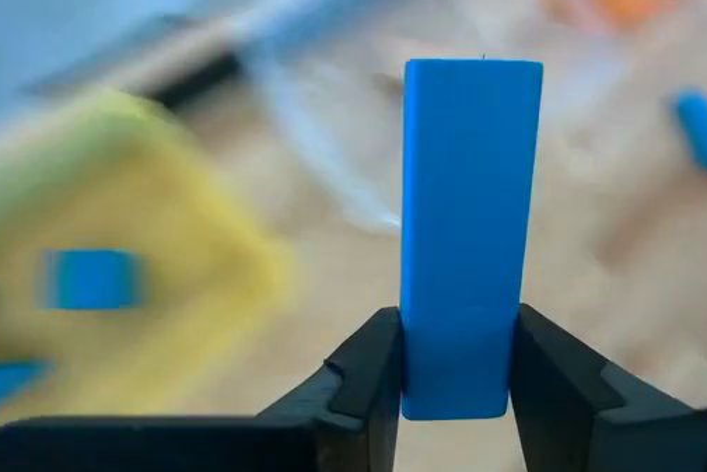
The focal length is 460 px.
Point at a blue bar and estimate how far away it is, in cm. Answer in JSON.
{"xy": [471, 97], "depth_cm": 8.6}
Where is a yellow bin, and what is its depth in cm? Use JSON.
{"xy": [109, 185], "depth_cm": 25.5}
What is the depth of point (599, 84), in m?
0.377
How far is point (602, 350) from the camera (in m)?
0.351
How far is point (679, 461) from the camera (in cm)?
5.0
